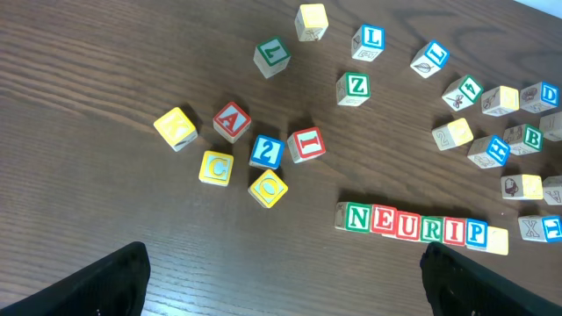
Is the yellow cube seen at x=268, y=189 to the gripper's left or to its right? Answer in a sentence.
The yellow cube seen at x=268, y=189 is positioned to the gripper's left.

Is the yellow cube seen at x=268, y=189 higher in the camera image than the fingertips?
Yes.

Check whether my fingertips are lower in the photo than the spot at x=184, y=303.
No.

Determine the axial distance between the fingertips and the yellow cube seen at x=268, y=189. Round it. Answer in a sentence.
The forward offset of the yellow cube seen at x=268, y=189 from the gripper's fingertips along the gripper's axis is 18 cm.

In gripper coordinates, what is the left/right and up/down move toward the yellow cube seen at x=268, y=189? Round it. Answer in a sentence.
To line the gripper up with the yellow cube seen at x=268, y=189 in its own frame, it should move 1 cm left and 9 cm down.

